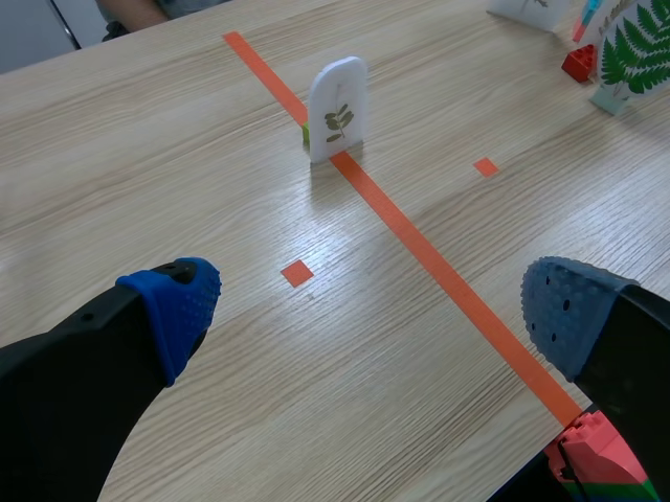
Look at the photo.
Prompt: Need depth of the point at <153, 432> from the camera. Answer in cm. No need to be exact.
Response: 28 cm.

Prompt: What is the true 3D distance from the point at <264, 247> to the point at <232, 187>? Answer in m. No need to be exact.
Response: About 0.07 m.

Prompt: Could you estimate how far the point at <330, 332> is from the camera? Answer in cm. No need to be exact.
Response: About 32 cm from the camera.

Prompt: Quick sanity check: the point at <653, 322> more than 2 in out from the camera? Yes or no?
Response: yes

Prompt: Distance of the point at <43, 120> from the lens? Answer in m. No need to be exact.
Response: Roughly 0.42 m from the viewpoint.

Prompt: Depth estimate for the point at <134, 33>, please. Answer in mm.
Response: 495 mm or so.

